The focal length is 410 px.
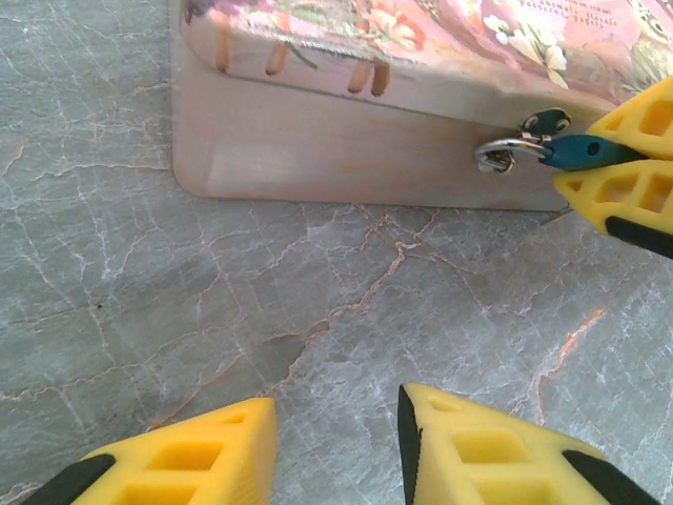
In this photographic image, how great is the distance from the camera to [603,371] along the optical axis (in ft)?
0.723

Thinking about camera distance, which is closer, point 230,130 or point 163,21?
point 230,130

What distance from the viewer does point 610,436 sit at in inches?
8.14

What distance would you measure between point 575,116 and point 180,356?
166 mm

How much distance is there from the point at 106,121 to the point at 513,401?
0.708 ft

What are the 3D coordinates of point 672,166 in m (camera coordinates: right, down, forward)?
(0.097, -0.025, 0.117)

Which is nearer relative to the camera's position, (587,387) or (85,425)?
(85,425)

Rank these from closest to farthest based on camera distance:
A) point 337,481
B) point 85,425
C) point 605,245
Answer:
1. point 85,425
2. point 337,481
3. point 605,245

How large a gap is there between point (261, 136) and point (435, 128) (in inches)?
2.39

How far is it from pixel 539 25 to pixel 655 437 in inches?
8.48

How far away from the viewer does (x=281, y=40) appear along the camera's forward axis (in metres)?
0.103

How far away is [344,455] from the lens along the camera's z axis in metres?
0.154

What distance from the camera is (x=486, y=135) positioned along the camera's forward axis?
153 mm

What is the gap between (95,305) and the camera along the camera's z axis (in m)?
0.141

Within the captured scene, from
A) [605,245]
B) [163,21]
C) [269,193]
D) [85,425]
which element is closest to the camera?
[85,425]

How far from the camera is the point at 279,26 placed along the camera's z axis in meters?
0.104

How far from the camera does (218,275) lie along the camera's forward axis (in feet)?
0.526

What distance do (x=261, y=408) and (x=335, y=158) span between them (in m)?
0.098

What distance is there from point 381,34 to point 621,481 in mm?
114

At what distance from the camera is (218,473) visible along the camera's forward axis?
6.2 cm

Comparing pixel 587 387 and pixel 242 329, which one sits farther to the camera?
pixel 587 387

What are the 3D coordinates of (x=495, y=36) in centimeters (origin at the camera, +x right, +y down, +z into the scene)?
(5.6, -7.4, 14.0)

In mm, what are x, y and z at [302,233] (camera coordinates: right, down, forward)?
(-13, -9, 181)
